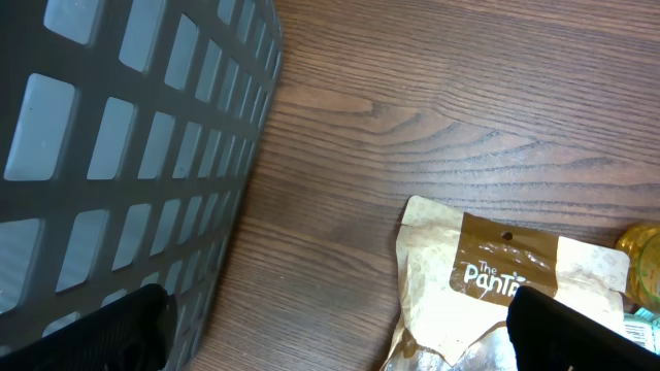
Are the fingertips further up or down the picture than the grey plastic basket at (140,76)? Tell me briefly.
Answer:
The fingertips are further down in the picture.
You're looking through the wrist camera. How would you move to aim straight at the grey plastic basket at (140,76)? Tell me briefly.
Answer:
Shift 71 millimetres to the left and 54 millimetres up.
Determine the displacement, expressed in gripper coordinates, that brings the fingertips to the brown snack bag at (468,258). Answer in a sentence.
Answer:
You'd move 100 millimetres to the right, 80 millimetres down and 123 millimetres forward.
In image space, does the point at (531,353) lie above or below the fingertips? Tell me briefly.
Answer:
The point at (531,353) appears below the fingertips in the 2D image.
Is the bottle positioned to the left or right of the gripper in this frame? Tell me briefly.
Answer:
Right.
